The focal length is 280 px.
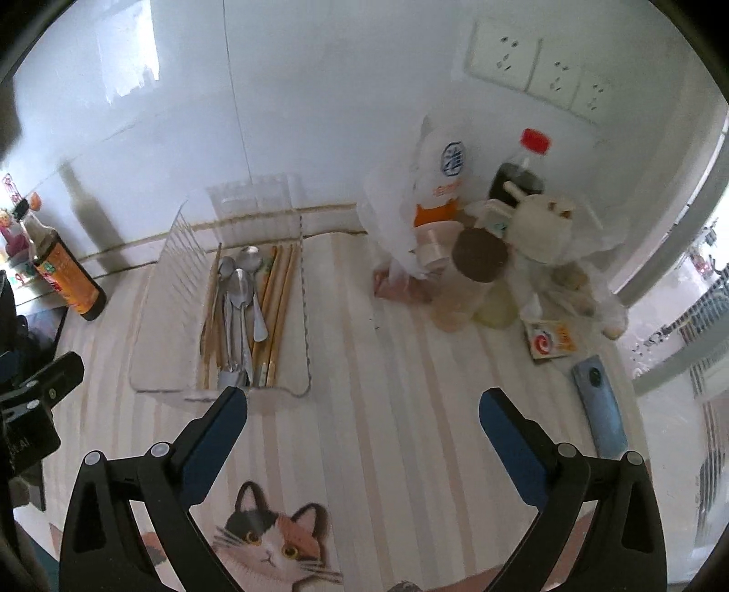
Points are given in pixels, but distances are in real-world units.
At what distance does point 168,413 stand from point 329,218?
13.56 inches

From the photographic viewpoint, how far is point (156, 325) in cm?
22.4

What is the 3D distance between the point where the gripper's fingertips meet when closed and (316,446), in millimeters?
178

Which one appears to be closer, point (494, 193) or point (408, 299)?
point (494, 193)

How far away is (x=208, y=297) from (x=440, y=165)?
0.338 m

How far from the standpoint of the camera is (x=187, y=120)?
8.88 inches

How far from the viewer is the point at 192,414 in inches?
10.48

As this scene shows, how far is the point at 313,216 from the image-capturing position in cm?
38.9

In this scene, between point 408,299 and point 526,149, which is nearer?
point 526,149

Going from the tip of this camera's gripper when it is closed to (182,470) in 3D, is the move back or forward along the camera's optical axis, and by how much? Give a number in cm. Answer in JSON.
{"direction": "back", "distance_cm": 7.1}

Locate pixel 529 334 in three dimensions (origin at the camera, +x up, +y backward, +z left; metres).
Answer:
(-0.031, -0.339, -0.224)

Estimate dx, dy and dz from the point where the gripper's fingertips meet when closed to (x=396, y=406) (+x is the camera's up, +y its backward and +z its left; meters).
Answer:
(-0.067, -0.164, -0.033)

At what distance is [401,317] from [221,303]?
9.27 inches

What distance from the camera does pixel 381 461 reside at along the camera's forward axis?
260 mm

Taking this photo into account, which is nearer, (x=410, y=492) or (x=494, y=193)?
(x=410, y=492)

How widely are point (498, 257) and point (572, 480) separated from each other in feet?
0.794

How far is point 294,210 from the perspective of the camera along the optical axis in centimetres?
37.9

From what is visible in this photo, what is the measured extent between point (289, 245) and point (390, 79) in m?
0.269

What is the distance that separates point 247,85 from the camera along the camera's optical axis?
0.215 meters

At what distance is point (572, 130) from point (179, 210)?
0.590 meters

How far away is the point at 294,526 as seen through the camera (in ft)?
0.709

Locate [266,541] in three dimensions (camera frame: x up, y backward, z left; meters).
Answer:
(-0.234, -0.203, 0.100)

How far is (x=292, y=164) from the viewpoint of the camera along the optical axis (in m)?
0.319

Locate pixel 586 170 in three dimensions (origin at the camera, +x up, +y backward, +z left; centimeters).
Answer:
(26.2, -35.3, -41.0)

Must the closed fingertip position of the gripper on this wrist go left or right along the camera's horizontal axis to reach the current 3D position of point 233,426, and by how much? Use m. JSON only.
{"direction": "left", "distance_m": 0.051}
